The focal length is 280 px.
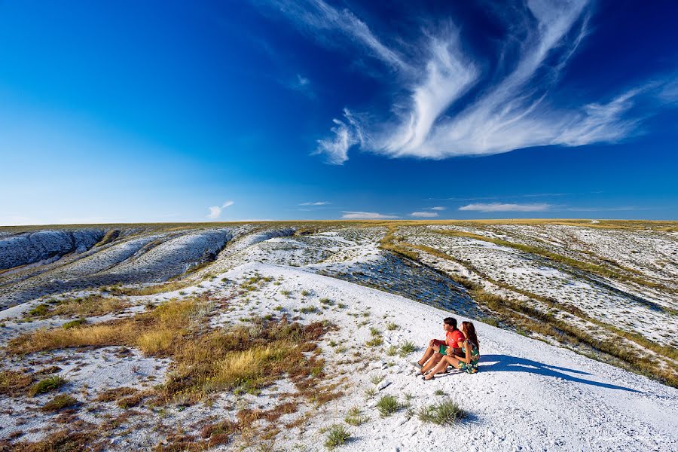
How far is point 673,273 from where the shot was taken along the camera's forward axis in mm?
36000

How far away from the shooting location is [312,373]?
34.5 ft

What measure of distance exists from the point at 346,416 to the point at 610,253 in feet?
189

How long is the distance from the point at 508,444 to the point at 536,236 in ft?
222

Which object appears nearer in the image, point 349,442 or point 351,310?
point 349,442

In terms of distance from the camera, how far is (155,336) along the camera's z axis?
13.0 meters

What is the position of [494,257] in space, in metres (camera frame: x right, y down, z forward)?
(20.88, 4.20, 37.28)

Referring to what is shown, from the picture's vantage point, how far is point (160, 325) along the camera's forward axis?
14875 mm

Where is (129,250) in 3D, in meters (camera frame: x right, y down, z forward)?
(-42.74, 5.01, 56.78)

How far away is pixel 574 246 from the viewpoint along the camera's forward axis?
167 feet

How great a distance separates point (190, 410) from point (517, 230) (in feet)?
254

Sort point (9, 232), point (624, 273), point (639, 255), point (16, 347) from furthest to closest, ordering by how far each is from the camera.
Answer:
point (9, 232)
point (639, 255)
point (624, 273)
point (16, 347)

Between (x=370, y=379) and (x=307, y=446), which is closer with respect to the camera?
(x=307, y=446)

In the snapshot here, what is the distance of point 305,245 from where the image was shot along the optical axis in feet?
156

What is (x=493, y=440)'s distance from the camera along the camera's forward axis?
5586 millimetres

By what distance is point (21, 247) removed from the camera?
62.7 metres

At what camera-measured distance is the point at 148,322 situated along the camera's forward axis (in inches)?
619

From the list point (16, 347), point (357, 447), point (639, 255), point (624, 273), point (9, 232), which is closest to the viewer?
point (357, 447)

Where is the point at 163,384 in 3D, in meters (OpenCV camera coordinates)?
(-6.10, 5.52, 9.67)

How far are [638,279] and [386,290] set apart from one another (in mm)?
34274

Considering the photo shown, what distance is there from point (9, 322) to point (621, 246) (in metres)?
72.8

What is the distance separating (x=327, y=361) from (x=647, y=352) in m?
19.8

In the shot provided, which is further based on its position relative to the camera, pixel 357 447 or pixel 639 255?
pixel 639 255
